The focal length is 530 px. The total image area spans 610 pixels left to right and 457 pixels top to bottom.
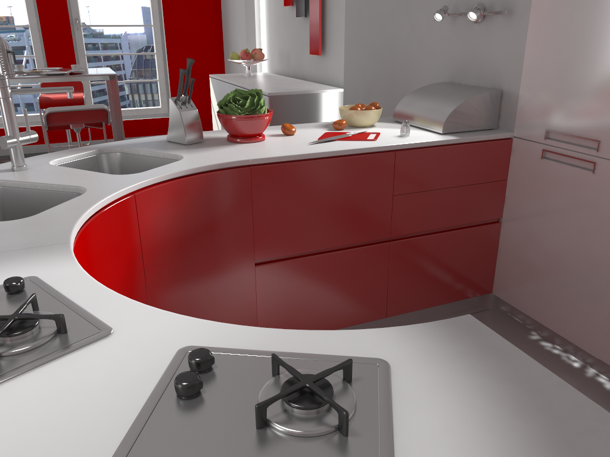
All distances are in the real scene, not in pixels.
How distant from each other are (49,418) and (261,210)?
1365 mm

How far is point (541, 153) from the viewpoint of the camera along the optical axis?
2.18 m

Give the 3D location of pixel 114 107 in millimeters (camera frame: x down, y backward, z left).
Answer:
(-942, -4106, 1479)

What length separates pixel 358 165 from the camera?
2.05 meters

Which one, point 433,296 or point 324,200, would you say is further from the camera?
point 433,296

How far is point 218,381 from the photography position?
69 centimetres

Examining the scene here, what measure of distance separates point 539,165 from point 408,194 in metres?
0.56

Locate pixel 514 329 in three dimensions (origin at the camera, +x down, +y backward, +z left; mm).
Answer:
(468, -2449, -971)

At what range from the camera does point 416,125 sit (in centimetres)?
244

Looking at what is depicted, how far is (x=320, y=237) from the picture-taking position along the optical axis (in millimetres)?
2095

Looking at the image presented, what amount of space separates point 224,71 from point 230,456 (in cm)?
644

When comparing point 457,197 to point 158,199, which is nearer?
point 158,199

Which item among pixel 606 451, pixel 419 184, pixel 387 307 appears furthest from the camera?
pixel 387 307

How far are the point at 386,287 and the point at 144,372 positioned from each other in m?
1.70

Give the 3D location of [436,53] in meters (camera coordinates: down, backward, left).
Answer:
(-0.90, -2.72, -0.68)

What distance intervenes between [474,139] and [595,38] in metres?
0.56

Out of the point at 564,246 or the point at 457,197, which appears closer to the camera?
the point at 564,246

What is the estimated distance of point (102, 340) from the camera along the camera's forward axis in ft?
2.58

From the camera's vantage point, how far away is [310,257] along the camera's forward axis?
6.91ft

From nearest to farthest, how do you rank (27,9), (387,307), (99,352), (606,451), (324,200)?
(606,451), (99,352), (324,200), (387,307), (27,9)

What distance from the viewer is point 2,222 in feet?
4.18

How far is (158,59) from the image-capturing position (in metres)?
6.31

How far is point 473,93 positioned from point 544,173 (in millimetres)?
464
